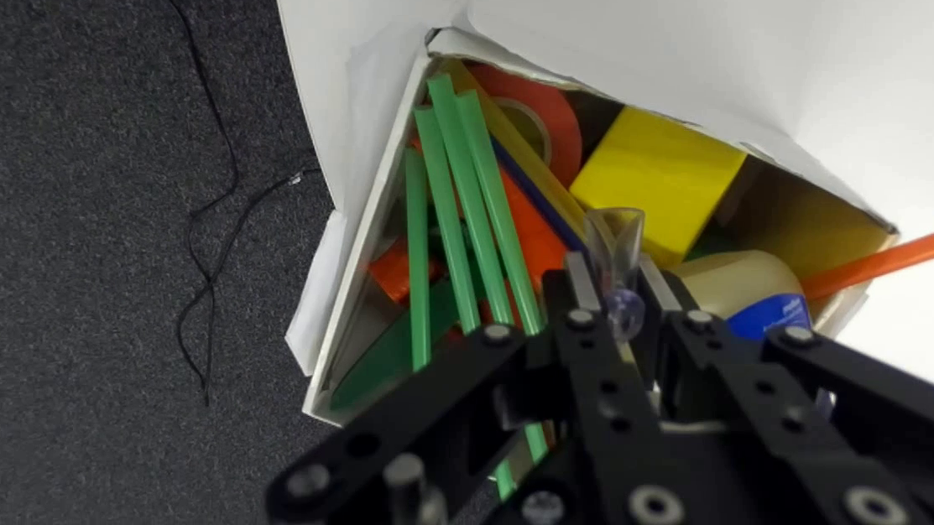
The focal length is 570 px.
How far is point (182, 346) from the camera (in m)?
1.368
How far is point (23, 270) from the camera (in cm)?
128.9
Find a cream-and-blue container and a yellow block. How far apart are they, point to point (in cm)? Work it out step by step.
Cream-and-blue container: at (733, 280), depth ~ 19.9 cm
Yellow block: at (657, 174), depth ~ 21.6 cm
Gap in the image plane ~ 4.4 cm
Depth gap = 21.6 - 19.9 = 1.7 cm
Straight-line distance = sqrt(gap in the image plane**2 + depth gap**2) = sqrt(4.4**2 + 1.7**2) = 4.7 cm
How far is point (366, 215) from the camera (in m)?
0.204
